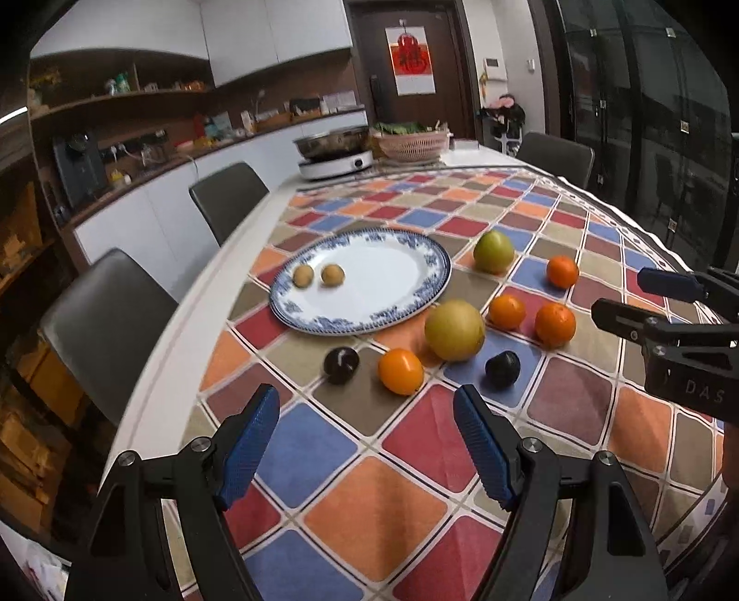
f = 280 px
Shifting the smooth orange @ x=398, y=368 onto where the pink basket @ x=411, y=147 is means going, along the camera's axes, 0.111 m right, 0.534 m up and 0.530 m forward.
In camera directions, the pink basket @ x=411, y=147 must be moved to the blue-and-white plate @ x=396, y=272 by 0.098 m left, 0.445 m down and 0.394 m back.
